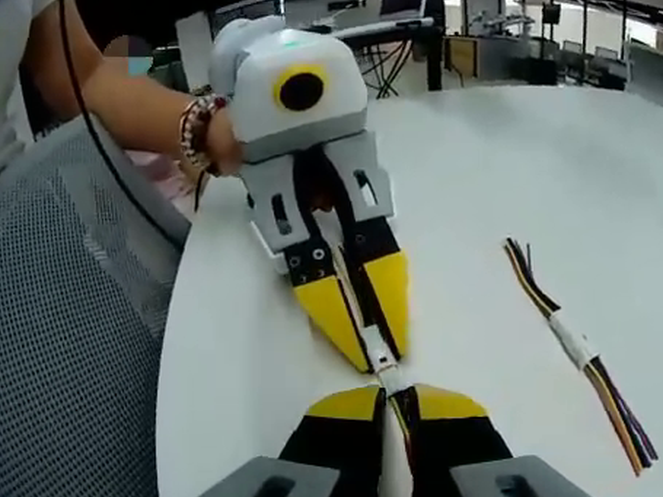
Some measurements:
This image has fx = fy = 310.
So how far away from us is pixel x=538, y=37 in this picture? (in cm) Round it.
320 cm
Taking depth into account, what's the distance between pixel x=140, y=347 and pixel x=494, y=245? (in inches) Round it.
10 in
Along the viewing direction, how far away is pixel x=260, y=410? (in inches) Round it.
5 in
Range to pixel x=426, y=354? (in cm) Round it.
14 cm
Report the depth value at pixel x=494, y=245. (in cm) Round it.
18 cm
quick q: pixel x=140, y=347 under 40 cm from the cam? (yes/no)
yes
